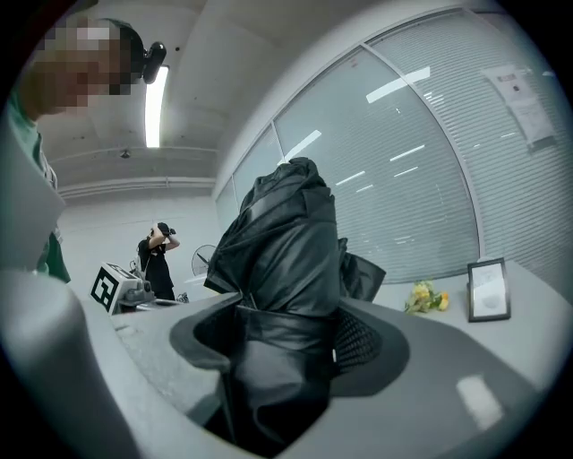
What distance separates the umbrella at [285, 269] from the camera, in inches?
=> 3.6
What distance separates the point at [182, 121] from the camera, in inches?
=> 70.9
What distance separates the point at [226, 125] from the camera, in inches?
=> 86.6
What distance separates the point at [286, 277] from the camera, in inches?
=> 3.6
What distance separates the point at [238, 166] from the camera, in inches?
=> 74.8
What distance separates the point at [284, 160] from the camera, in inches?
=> 47.0
